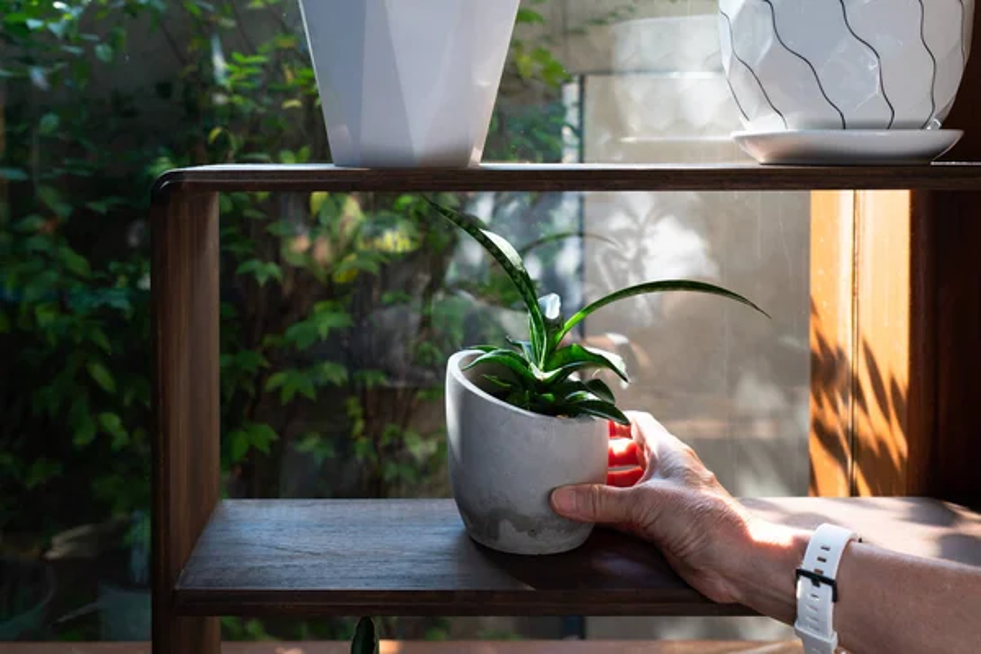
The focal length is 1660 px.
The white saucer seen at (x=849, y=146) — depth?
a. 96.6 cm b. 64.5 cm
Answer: a
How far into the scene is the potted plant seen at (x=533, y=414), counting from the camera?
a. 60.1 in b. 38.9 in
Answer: b
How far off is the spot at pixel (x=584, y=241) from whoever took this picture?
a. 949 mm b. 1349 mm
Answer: b
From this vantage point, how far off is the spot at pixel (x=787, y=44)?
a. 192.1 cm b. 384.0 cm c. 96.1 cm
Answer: c
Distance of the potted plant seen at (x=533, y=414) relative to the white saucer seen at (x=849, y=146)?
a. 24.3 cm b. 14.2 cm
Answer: a
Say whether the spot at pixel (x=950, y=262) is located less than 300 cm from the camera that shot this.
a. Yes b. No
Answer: a
